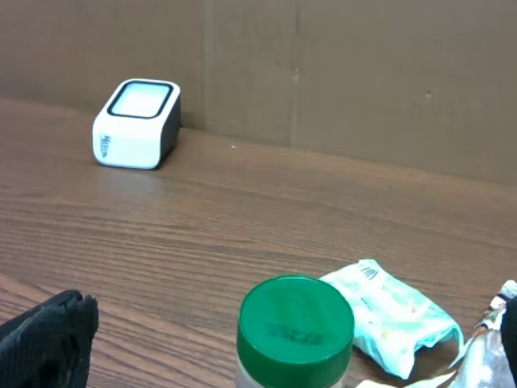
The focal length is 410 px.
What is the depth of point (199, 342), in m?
0.306
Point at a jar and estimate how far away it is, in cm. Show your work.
Pixel: (294, 322)
Endpoints: (237, 334), (353, 334)
Apparent size = 353 - 237 = 116 px
Real size ~ 6.1 cm
Depth = focal length * real size / apparent size = 410 * 6.1 / 116 = 21.6 cm
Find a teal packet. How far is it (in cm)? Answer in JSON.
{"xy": [403, 323], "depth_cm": 30.2}
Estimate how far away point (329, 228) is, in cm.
45.8
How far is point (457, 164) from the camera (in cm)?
60.1
